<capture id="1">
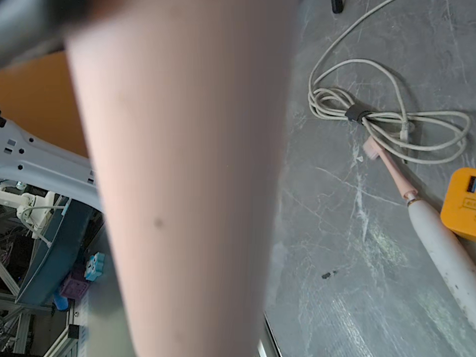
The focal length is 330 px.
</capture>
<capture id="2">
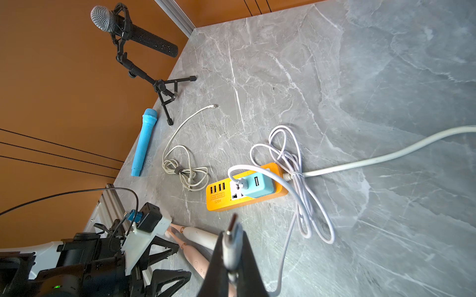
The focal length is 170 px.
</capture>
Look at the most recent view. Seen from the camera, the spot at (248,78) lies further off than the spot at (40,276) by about 23.6 cm.
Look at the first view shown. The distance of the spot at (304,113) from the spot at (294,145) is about 4.6 cm.
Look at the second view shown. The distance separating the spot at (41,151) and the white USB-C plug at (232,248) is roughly 78.9 cm.
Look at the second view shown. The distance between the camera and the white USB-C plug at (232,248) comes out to 7.5 cm.
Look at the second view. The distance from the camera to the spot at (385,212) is 21.0 cm.
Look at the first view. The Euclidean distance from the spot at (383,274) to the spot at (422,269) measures 3.5 cm.
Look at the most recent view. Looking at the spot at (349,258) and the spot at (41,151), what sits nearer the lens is the spot at (349,258).
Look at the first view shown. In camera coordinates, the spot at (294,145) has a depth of 48.5 cm.
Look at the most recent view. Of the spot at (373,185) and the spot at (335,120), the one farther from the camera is the spot at (335,120).
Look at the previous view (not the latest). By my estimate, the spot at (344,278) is 37.8 cm from the camera.
